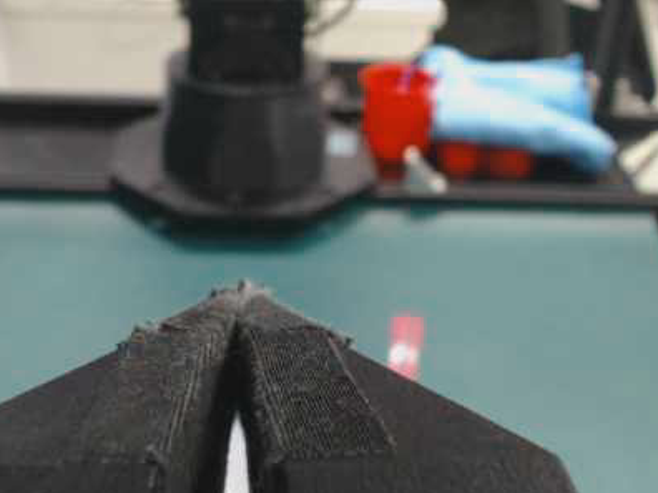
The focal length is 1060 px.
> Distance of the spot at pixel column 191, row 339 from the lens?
roughly 0.095 meters
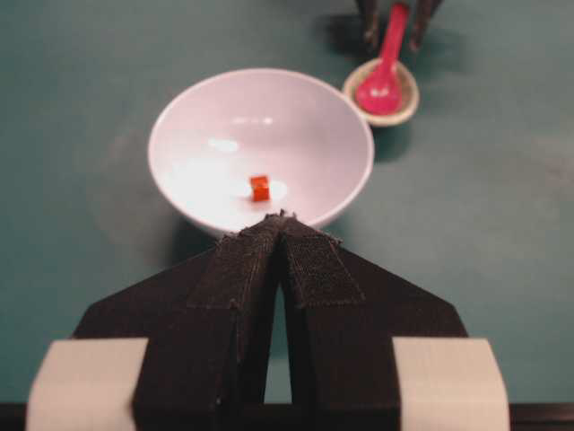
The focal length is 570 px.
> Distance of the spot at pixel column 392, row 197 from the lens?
roughly 0.382 meters
